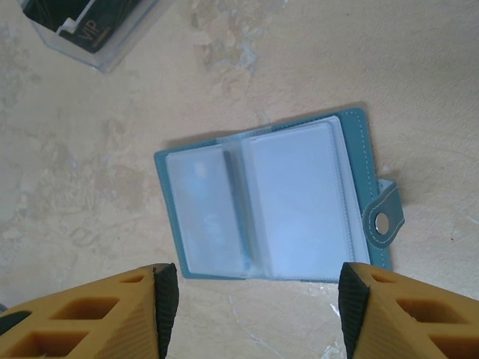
The gripper backs away from the dark card at pixel <109, 13> by moving to the right.
The answer for where the card holder at pixel <274, 206> is vertically in the image relative to the dark card at pixel <109, 13> is down.
In this photo, the way the dark card at pixel <109, 13> must go, left or right, to reach the card holder at pixel <274, 206> is right.
